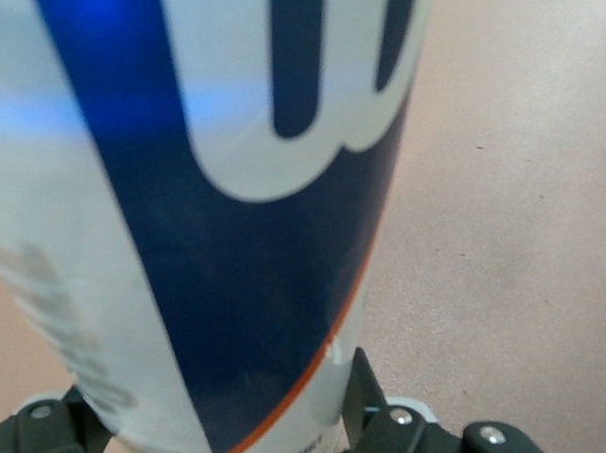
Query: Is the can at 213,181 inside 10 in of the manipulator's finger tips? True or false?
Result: True.
